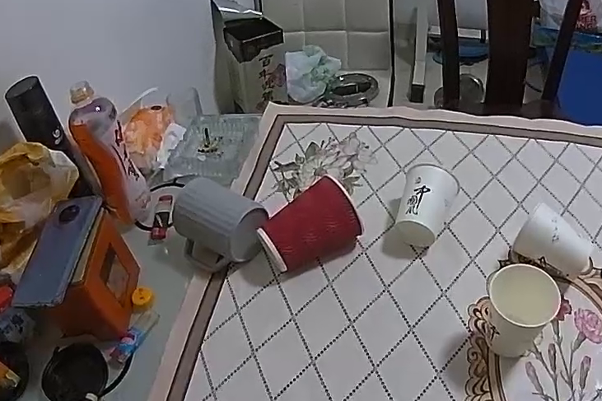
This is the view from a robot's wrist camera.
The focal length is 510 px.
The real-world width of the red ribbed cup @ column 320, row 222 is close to 3.0 in.
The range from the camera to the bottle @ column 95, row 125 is 22.2 in.
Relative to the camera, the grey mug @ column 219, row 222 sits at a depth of 23.0 in.
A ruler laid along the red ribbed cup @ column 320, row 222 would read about 4.6 in.
